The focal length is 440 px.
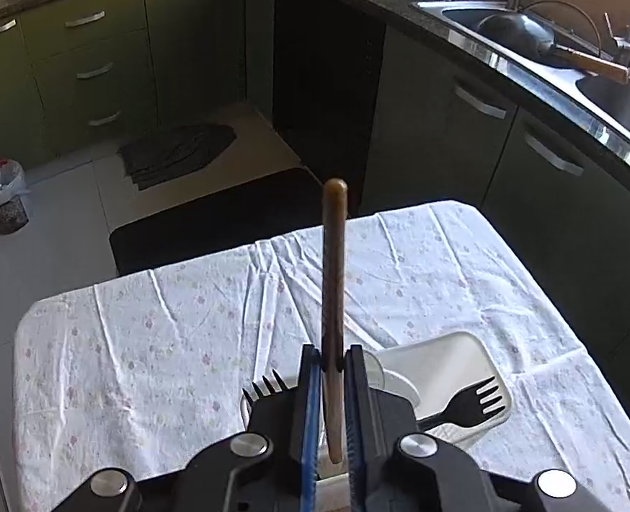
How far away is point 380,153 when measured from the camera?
3.863 feet

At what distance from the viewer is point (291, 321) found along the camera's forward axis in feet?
1.463

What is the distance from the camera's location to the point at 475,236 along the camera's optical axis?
0.539 metres

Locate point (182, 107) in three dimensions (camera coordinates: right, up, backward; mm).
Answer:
(-584, 648, -1817)

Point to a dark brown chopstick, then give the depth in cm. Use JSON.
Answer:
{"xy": [334, 283], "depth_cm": 11.6}

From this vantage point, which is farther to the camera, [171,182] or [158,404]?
[171,182]

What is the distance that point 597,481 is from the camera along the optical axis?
327mm

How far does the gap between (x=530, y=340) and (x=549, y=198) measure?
39.0cm

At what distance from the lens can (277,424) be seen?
0.296 ft

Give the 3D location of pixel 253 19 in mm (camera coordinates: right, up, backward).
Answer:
(-248, 926, -1554)

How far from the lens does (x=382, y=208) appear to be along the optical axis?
1272mm

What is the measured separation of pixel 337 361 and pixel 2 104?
1.813 m

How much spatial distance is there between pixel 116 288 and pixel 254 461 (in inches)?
17.27

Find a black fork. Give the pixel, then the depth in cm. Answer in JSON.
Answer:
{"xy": [467, 405], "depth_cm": 24.0}

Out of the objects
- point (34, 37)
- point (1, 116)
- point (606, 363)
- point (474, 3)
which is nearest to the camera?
point (606, 363)

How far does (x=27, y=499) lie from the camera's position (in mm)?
296

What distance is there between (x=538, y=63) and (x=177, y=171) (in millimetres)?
1381

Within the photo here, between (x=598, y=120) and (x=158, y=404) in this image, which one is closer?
(x=158, y=404)

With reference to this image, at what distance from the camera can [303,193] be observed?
5.310 ft
